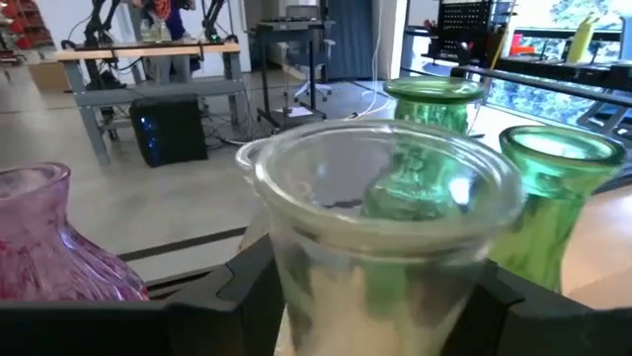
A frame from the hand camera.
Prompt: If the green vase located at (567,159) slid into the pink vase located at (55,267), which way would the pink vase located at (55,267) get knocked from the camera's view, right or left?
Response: left

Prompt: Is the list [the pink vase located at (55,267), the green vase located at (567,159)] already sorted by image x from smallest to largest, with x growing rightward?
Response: yes

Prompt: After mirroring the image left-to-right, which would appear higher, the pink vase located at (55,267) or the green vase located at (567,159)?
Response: the green vase

